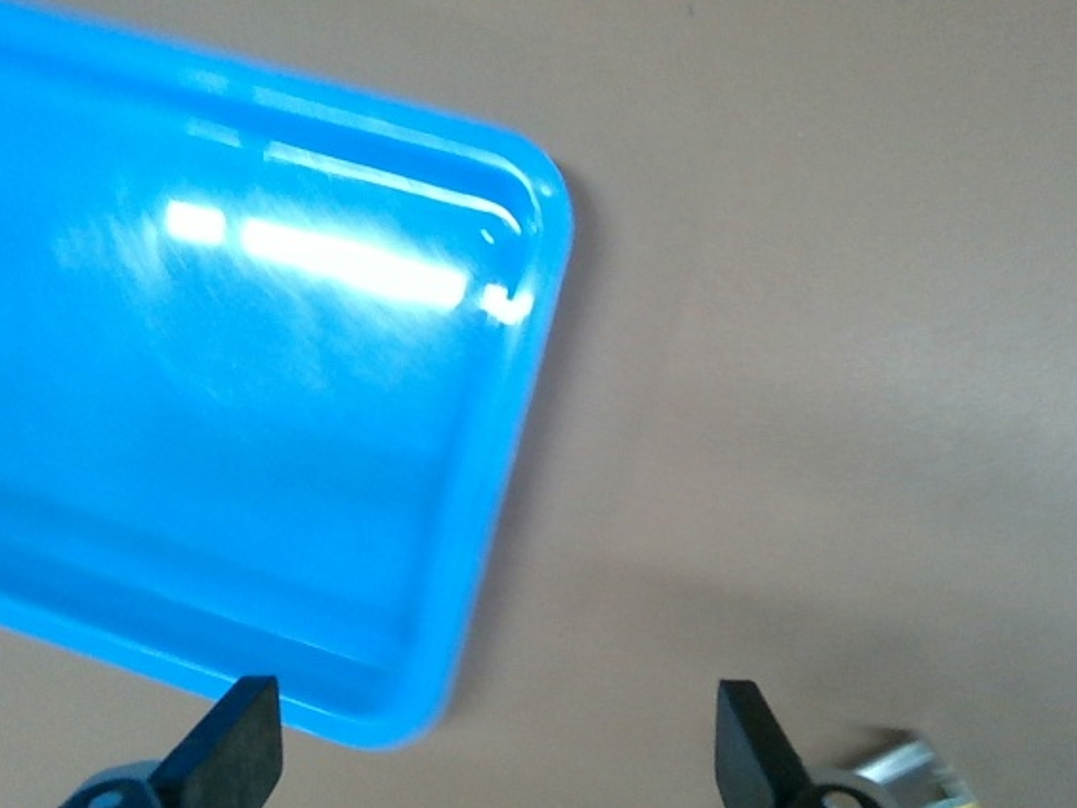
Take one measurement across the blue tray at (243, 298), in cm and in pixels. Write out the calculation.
Real size ~ 25.9 cm
Opposite edges: (108, 660), (261, 70)
Size in pixels = sqrt((261 - 108)**2 + (660 - 70)**2) = 610 px
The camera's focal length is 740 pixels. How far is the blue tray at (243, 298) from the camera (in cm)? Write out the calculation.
Distance = focal length * real size / size in pixels = 740 * 25.9 / 610 = 31.4 cm
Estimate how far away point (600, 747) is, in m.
0.337
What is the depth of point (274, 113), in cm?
29.6
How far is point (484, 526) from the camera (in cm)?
30.7
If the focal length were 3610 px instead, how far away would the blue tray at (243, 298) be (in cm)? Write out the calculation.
Distance = focal length * real size / size in pixels = 3610 * 25.9 / 610 = 153.3 cm
